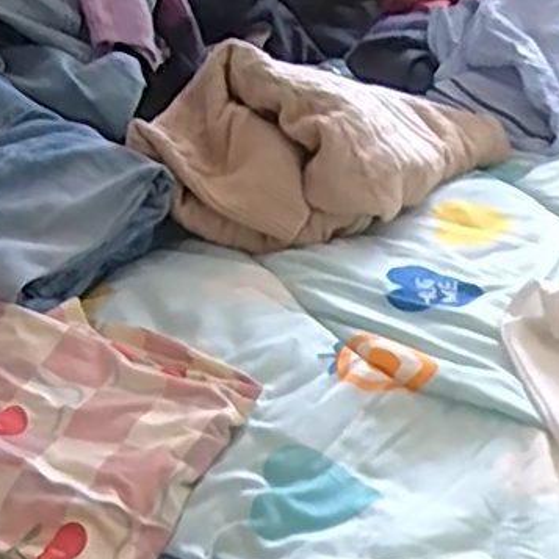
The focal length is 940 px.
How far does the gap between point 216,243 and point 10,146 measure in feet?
0.688

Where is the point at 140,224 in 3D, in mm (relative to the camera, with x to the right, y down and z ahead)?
(-121, -47, 819)

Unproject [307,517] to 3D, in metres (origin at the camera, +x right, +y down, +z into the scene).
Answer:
(0.018, 0.154, 0.605)

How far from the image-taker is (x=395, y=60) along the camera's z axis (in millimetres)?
1213

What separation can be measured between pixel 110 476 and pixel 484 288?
1.258 ft

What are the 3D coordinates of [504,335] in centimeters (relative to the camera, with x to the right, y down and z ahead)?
(17.9, 4.5, 75.2)

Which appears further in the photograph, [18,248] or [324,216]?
[324,216]

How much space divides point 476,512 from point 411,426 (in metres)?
0.093

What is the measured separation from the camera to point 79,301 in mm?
764

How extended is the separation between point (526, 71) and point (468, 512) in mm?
628

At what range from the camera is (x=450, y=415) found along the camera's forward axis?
26.96 inches

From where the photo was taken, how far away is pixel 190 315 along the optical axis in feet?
2.517

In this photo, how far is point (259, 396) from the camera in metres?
0.667

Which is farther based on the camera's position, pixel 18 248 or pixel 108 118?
pixel 108 118

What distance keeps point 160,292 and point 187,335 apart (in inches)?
2.60

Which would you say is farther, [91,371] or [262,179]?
[262,179]

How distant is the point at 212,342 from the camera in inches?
29.24

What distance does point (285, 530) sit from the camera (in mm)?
602

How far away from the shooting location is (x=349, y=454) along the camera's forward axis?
66.2cm

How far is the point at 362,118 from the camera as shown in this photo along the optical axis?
89.8 centimetres

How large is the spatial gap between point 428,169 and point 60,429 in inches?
18.71
